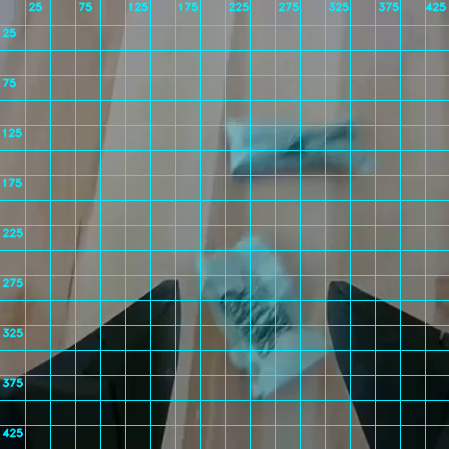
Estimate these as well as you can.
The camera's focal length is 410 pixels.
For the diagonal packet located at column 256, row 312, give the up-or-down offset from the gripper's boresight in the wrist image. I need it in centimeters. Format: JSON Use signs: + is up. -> {"up_cm": -2.0}
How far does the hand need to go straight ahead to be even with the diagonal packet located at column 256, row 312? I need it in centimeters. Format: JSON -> {"value_cm": 2.5}
